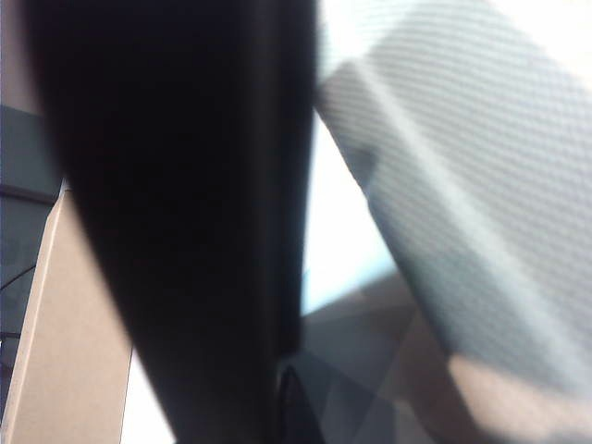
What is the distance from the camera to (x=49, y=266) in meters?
0.31

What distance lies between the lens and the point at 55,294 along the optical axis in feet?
1.00

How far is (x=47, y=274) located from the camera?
0.999ft

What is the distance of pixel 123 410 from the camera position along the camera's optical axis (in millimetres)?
294

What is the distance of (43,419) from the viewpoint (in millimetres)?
278

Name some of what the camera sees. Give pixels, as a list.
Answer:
- phone (186,213)

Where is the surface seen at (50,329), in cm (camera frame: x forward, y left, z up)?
(29.6, 17.5, -7.6)

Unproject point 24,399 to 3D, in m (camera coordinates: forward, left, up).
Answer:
(0.276, 0.182, -0.117)

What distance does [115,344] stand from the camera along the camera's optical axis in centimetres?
31.6

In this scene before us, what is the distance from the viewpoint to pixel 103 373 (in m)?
0.30

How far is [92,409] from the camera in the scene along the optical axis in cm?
29.6
